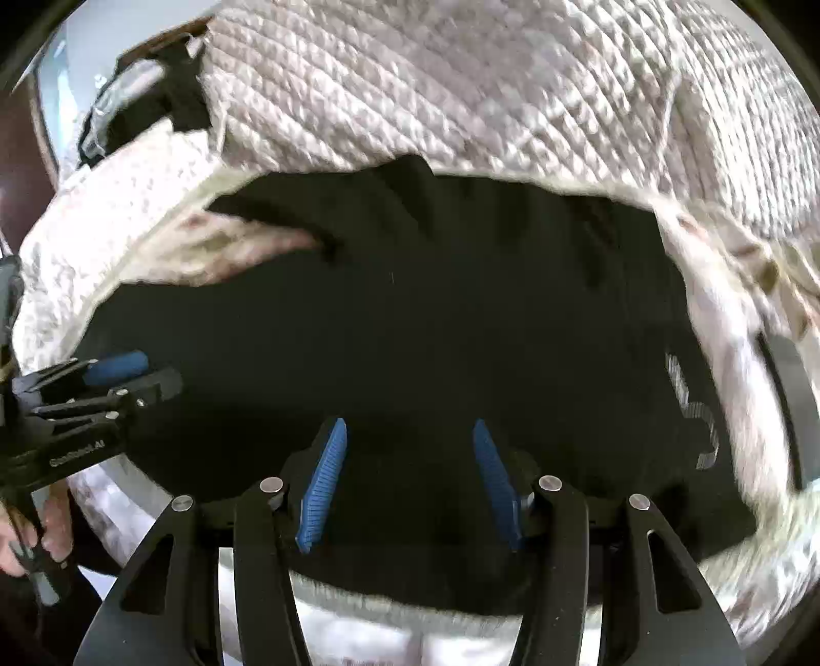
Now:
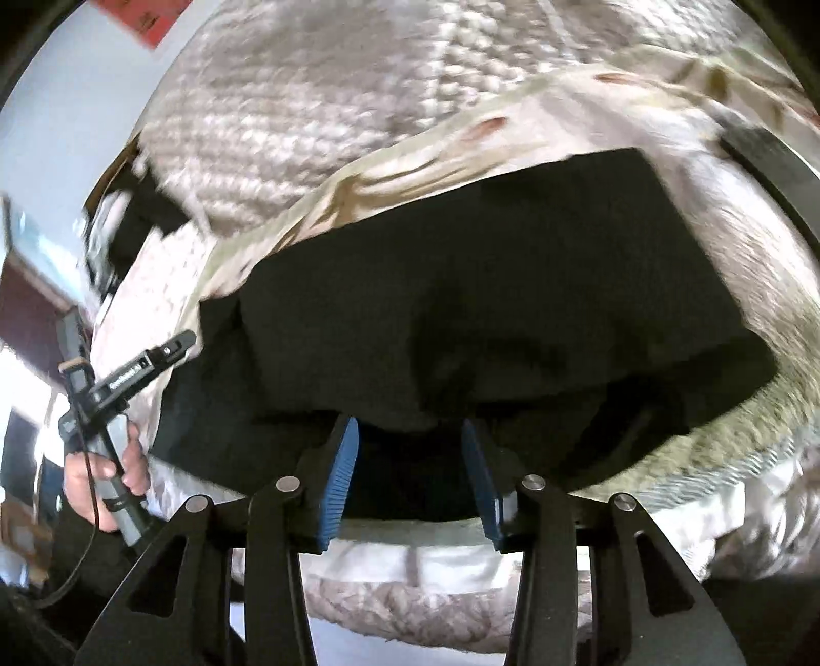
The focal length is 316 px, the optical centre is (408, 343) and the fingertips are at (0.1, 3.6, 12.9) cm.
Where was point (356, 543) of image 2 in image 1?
[340, 617]
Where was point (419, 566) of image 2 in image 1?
[423, 651]
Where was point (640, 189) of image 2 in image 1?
[691, 348]
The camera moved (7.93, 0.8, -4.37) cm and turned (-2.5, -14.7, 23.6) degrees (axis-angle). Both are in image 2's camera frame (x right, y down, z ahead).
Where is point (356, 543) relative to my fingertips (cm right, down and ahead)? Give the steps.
In image 1: (340, 617)
Lens distortion: too large to triangulate
Depth ~ 15.2 cm
Right of the camera ~ -2.9 cm
Down from the camera ~ 11.4 cm
Offset = (right, down, depth) - fingertips = (-2.9, 11.4, 15.2) - (0.1, 3.6, 12.9) = (-3.0, 7.8, 2.3) cm
Is that point where the fingertips would close? no
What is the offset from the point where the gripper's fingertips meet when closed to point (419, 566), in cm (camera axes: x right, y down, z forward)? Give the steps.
In image 1: (423, 651)
Lens distortion: too large to triangulate
Depth ~ 13.0 cm
Right of the camera ~ 0.6 cm
Down from the camera ~ 11.3 cm
Offset = (right, down, depth) - fingertips = (0.6, 11.3, 13.0) - (0.1, 3.6, 12.9) = (0.5, 7.7, 0.1) cm
Is that point where the fingertips would close? no
